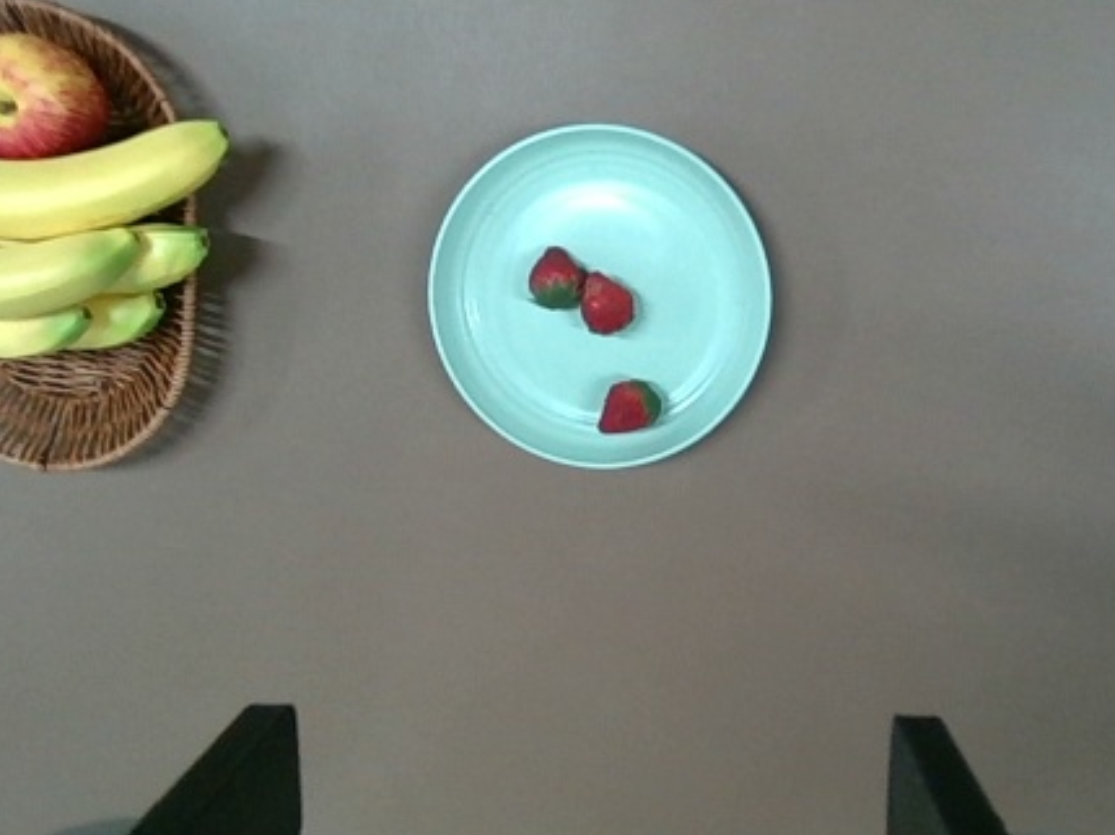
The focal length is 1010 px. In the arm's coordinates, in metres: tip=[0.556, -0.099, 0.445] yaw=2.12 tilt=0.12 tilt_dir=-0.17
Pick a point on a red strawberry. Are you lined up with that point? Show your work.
Red strawberry: at (631, 408)
Spot straight below the gripper: (702, 361)
Error right in the picture ≈ -0.042 m
Error up in the picture ≈ -0.024 m
Picture right, in the arm's axes = (cos(yaw), sin(yaw)) = (cos(2.12), sin(2.12)) = (-0.522, 0.853)
Picture up, in the arm's axes = (-sin(yaw), cos(yaw)) = (-0.853, -0.522)
Move = error right · picture right + error up · picture up = -0.042 · (-0.522, 0.853) + (-0.024) · (-0.853, -0.522) = (0.042, -0.023) m
Goal = tip + move = (0.556, -0.099) + (0.042, -0.023) = (0.598, -0.122) m
Length of the move = √(0.042² + (-0.023)²) = 0.048 m
Lined up (within 0.02 m)? 0.048 ≥ 0.02, so no
